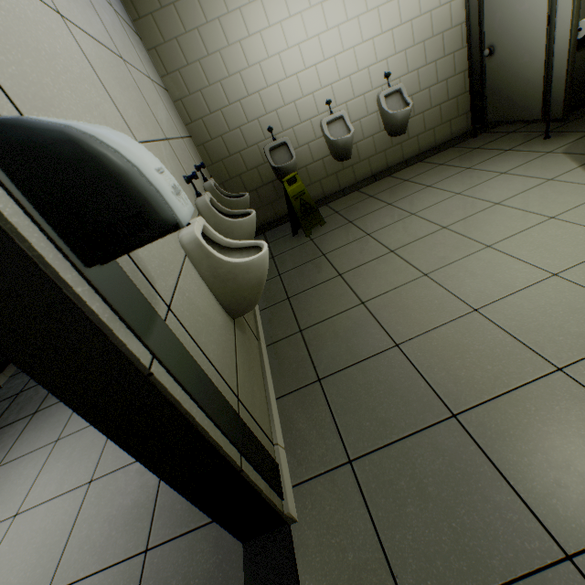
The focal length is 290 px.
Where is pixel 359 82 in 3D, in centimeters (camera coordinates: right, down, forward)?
(84, -263, 367)

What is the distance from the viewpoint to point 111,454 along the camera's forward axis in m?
1.87

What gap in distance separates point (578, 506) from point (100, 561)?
1.93m

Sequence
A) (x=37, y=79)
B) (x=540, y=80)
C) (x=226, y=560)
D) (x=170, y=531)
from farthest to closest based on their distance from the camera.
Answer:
1. (x=540, y=80)
2. (x=170, y=531)
3. (x=226, y=560)
4. (x=37, y=79)

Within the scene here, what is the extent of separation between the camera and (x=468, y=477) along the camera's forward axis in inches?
43.1

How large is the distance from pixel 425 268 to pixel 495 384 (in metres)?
1.06

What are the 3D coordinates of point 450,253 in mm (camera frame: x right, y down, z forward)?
(1204, -297, 2234)

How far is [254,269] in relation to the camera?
150cm

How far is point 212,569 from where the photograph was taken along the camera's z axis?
1.16m

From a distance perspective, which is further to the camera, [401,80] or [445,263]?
[401,80]

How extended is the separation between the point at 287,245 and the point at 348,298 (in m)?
1.55

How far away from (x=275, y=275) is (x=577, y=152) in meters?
3.10

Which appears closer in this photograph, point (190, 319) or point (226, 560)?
point (190, 319)

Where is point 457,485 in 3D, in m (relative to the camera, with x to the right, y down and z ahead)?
(0.61, 0.72, 1.09)

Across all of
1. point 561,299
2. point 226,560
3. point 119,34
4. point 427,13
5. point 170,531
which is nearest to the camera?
point 226,560

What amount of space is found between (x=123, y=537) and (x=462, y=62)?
5.66 m

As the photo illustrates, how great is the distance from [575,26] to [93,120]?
4.00m

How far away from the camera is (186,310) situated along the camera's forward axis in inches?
42.7

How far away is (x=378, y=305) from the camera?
2061 mm

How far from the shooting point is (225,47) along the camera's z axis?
325cm

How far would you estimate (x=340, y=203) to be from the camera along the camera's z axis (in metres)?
4.10

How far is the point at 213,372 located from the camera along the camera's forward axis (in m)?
1.07

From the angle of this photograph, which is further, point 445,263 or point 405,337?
point 445,263
